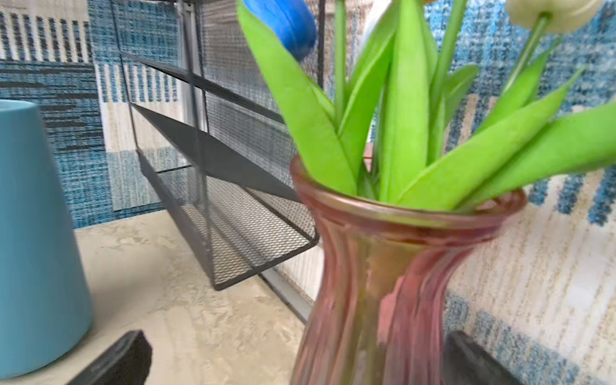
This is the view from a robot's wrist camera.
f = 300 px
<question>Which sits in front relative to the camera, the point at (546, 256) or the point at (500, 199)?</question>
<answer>the point at (500, 199)</answer>
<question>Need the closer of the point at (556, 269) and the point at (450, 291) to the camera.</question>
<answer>the point at (556, 269)</answer>
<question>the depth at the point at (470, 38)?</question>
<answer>21.3 cm</answer>
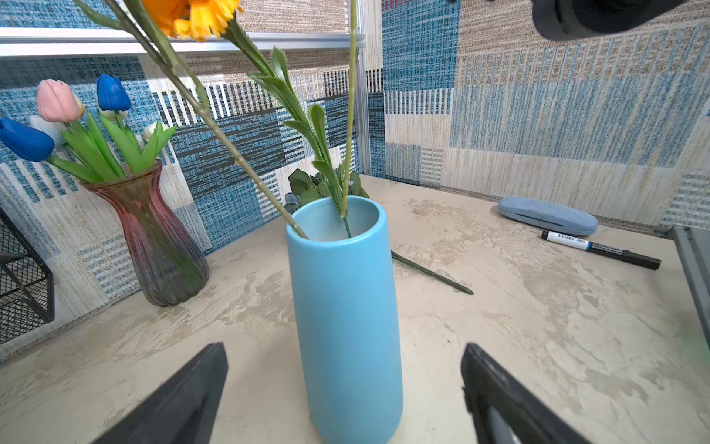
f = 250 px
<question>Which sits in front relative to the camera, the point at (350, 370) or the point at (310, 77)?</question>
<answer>the point at (350, 370)</answer>
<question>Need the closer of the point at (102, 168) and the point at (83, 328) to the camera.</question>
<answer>the point at (102, 168)</answer>
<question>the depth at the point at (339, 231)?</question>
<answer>21.6 cm</answer>
